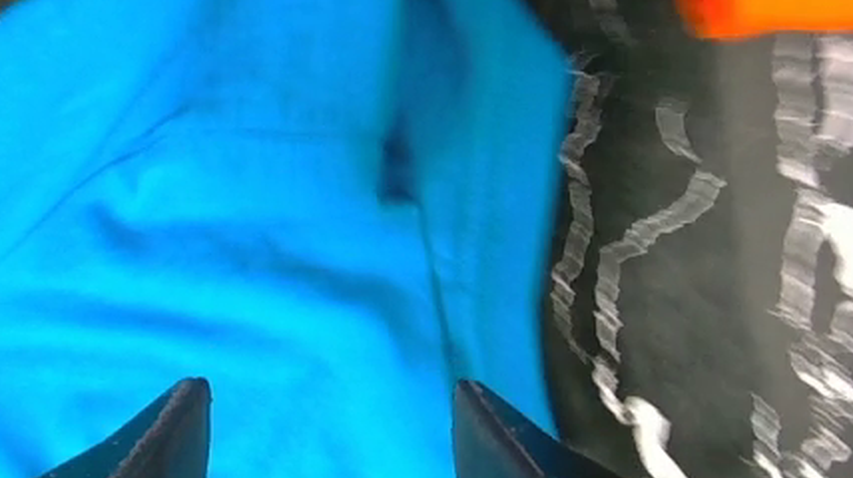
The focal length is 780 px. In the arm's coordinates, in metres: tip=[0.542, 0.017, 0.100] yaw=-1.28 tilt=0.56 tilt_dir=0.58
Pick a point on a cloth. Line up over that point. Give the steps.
Cloth: at (252, 160)
Where the gripper would land: (378, 275)
Error right in the image ≈ -0.034 m
Error up in the image ≈ 0.032 m
Image right, in the arm's axes = (cos(yaw), sin(yaw)) = (cos(-1.28), sin(-1.28)) = (0.287, -0.958)
Image up, in the arm's axes = (-sin(yaw), cos(yaw)) = (0.958, 0.287)
Move = error right × image right + error up × image up = -0.034 × (0.287, -0.958) + 0.032 × (0.958, 0.287) = (0.021, 0.042) m
Goal = tip + move = (0.542, 0.017) + (0.021, 0.042) = (0.563, 0.059) m
Distance to move = √(0.021² + 0.042²) = 0.047 m
Lined up already (within 0.02 m)? 0.047 ≥ 0.02, so no
